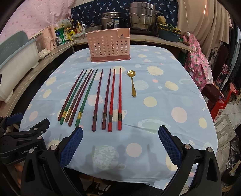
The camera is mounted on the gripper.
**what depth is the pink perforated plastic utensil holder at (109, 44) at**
33.8 cm

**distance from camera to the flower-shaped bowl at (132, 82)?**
28.5 cm

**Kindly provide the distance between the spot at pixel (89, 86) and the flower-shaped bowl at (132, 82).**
13.5 cm

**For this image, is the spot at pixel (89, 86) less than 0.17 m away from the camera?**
no

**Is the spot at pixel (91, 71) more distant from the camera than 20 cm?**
yes

